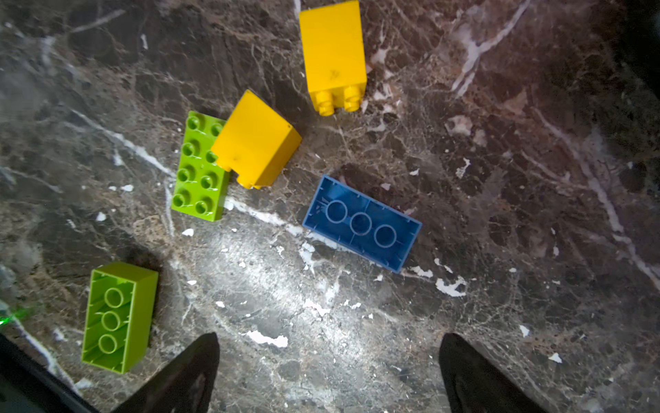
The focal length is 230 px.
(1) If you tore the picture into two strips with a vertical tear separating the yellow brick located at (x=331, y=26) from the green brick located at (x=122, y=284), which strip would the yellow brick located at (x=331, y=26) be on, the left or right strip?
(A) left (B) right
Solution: (B) right
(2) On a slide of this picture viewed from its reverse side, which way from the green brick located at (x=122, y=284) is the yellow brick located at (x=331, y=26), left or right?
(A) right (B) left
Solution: (B) left
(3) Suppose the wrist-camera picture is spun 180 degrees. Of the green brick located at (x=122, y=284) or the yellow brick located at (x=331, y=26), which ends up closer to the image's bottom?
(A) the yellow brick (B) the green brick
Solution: (A) the yellow brick
